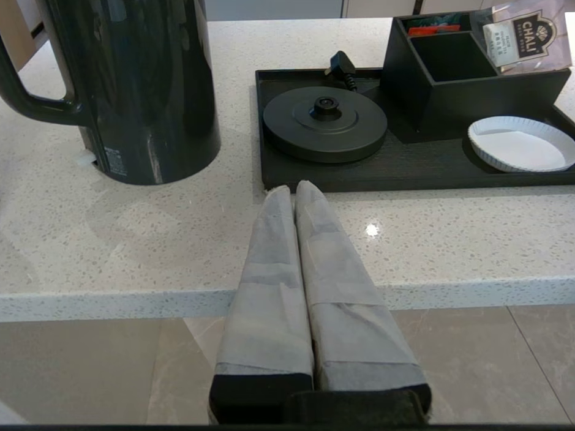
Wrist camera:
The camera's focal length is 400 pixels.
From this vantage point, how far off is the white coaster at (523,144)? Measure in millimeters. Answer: 449 mm from the camera.
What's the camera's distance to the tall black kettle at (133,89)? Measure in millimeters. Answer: Close to 311 mm.
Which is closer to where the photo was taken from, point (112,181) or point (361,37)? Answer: The nearer one is point (112,181).
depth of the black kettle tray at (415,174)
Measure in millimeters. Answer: Maybe 423 mm.
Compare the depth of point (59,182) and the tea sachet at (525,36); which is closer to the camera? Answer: Point (59,182) sits closer.
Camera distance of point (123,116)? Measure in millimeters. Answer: 325 mm or so.
